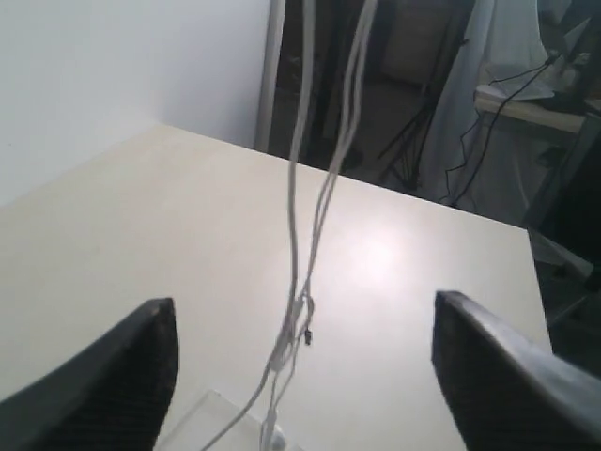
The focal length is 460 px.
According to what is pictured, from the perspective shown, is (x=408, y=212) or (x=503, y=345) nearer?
(x=503, y=345)

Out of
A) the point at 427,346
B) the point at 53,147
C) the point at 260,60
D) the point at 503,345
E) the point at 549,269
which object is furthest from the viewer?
the point at 549,269

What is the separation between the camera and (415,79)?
125.88 inches

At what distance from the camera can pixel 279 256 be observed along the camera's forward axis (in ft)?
2.002

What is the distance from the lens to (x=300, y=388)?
1.449ft

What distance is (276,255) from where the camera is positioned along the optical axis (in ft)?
2.006

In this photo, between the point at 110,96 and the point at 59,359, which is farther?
the point at 110,96

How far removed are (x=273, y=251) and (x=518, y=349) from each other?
53.8cm

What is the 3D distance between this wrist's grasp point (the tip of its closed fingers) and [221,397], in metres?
0.341

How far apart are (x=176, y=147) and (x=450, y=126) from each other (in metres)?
1.313

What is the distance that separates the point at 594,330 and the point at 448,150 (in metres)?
0.823

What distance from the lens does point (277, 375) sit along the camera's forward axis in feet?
1.477

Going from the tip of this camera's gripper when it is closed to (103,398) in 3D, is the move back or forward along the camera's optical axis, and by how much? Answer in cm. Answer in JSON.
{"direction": "back", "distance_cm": 4.0}

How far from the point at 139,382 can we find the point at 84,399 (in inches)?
0.88

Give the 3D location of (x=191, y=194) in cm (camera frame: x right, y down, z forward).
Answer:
(-16.5, -1.5, 70.9)

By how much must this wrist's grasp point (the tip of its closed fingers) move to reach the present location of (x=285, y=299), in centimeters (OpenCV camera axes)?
(-1.7, 7.9, 42.3)

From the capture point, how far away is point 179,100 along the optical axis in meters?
0.953

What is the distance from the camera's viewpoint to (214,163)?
0.808m

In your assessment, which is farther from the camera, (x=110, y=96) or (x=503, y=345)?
(x=110, y=96)

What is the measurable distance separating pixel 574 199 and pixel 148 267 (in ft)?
3.976

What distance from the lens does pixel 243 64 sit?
119.9cm

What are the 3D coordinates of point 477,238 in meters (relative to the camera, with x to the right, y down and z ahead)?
(0.279, 0.052, 0.725)

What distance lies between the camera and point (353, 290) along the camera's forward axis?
57.4cm

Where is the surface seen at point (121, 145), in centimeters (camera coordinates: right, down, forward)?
(-31.0, -10.4, 81.3)

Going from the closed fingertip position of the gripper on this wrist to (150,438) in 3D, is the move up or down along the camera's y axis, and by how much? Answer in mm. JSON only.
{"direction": "down", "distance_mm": 19}

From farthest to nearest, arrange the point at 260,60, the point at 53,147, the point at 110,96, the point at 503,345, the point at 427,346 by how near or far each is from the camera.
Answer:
the point at 260,60 → the point at 110,96 → the point at 53,147 → the point at 427,346 → the point at 503,345

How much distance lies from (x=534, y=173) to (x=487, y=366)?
1.732 meters
